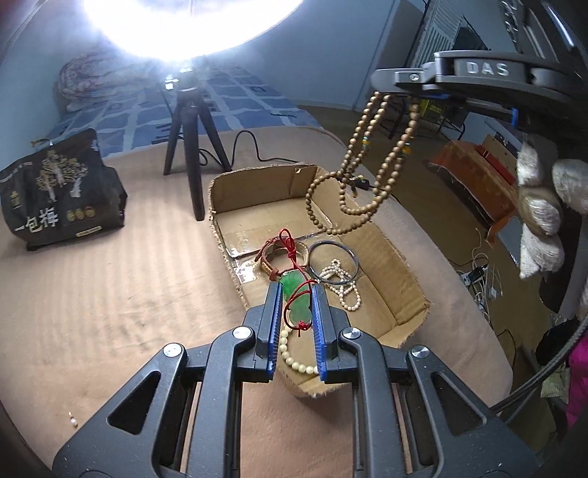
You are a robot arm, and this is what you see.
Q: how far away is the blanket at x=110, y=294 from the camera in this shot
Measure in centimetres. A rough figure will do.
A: 19 centimetres.
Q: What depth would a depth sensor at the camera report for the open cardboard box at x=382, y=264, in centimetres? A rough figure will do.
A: 27 centimetres.
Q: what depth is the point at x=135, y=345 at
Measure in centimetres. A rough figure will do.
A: 17 centimetres.
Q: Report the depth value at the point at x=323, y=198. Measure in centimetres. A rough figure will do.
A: 34 centimetres.
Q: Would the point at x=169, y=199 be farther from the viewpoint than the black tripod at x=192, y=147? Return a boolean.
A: True
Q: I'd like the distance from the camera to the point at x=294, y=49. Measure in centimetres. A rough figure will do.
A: 123 centimetres.
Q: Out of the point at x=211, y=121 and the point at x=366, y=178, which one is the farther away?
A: The point at x=366, y=178.
